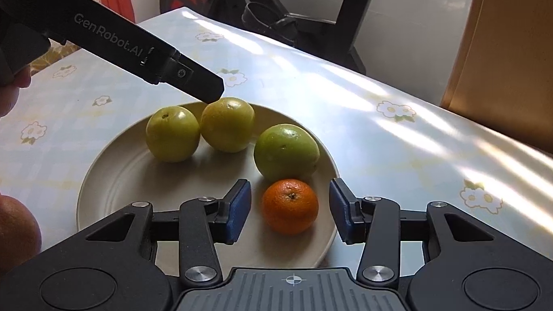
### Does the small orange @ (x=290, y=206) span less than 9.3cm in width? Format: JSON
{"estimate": true}

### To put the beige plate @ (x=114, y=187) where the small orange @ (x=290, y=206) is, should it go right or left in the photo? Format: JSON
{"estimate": "right"}

